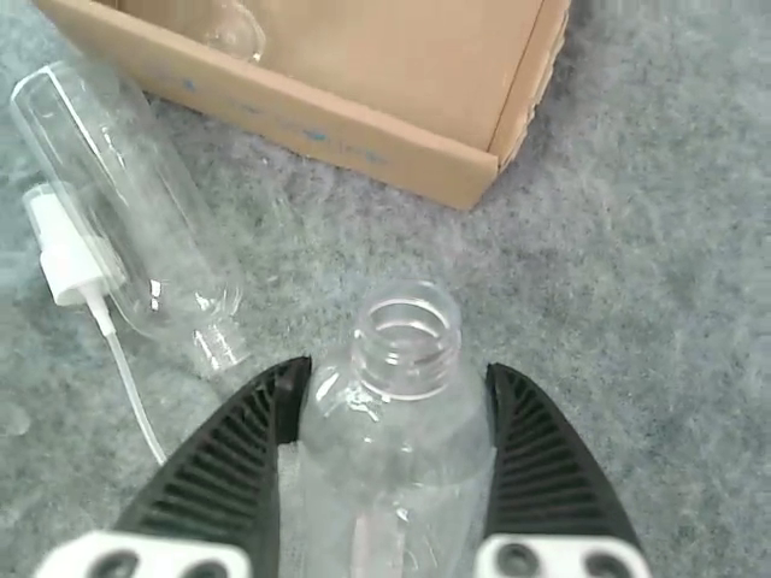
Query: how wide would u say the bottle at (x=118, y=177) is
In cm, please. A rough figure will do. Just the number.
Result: 4
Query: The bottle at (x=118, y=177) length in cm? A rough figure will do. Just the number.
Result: 13
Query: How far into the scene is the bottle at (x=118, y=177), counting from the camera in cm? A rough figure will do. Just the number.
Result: 20
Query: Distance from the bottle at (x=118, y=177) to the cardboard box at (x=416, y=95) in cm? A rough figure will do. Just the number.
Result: 12
